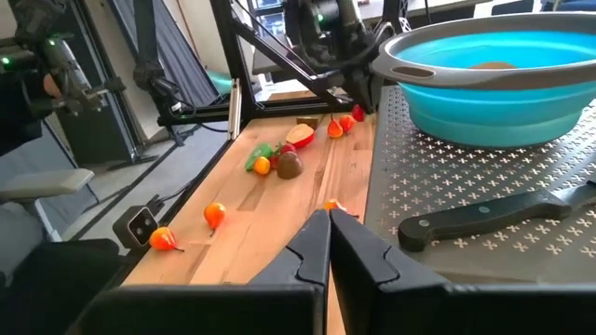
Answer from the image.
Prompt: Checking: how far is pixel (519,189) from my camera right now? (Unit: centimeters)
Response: roughly 20.9cm

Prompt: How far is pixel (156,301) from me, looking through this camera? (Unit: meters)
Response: roughly 0.034m

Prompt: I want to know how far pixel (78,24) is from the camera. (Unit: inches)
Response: roughly 90.8in

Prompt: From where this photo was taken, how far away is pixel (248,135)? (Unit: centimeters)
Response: roughly 69.9cm

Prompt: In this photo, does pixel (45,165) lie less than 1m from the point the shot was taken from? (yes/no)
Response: no

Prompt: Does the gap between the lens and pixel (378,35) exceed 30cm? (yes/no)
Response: yes

